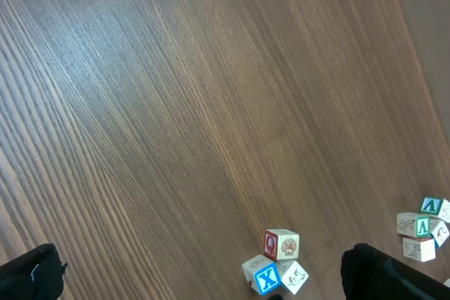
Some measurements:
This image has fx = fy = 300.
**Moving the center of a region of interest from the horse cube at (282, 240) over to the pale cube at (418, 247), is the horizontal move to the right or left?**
right

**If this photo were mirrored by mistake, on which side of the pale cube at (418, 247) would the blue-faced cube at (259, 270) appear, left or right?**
right

